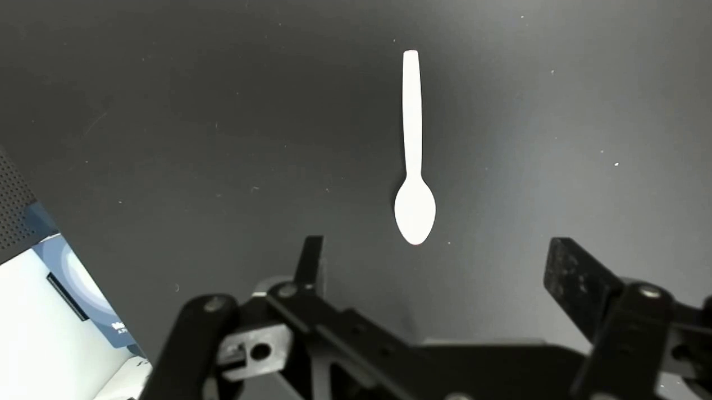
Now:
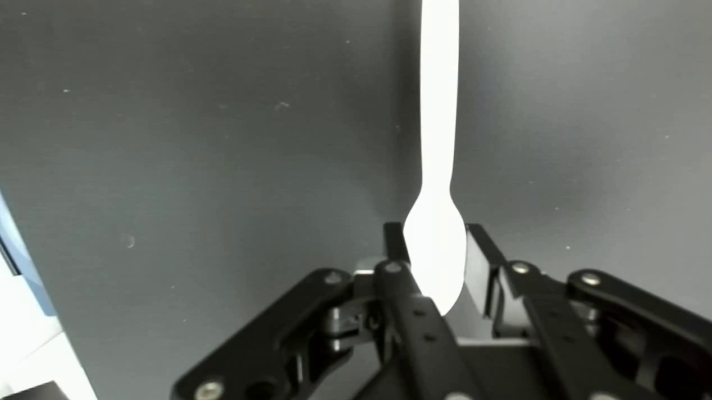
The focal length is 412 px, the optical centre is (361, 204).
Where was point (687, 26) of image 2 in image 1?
[477, 107]
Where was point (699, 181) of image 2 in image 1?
[514, 190]
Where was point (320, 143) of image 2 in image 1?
[282, 207]
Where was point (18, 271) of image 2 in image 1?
[85, 316]
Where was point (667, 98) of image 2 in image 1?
[479, 147]
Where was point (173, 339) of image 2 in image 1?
hidden
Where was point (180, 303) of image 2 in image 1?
hidden
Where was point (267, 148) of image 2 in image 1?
[251, 215]
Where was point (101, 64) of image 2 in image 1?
[138, 183]
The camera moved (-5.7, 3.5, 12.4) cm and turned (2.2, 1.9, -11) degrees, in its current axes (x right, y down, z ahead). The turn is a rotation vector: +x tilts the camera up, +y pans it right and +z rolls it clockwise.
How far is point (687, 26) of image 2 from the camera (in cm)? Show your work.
In image 1: (477, 107)
Lens distortion: small
With the camera's turn undone = (477, 107) rotated by (-2.2, -1.9, 11) degrees = (476, 146)
Shift in x = 476 - 687 = -211 px
Pixels from centre = 476 - 361 = 115 px
Depth = (focal length × move right - pixels from centre × move ahead) / shift = (412 × (-5.7) - 115 × 12.4) / (-211) = (-2348.4 - 1426) / (-211) = -3774.4 / (-211) = 17.9 cm
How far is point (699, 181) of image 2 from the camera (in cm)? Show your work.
In image 1: (514, 190)
Lens distortion: small
With the camera's turn undone = (514, 190) rotated by (-2.2, -1.9, 11) degrees = (497, 234)
Shift in x = 497 - 699 = -202 px
Pixels from centre = 497 - 361 = 136 px
Depth = (focal length × move right - pixels from centre × move ahead) / shift = (412 × (-5.7) - 136 × 12.4) / (-202) = (-2348.4 - 1686.4) / (-202) = -4034.8 / (-202) = 20.0 cm
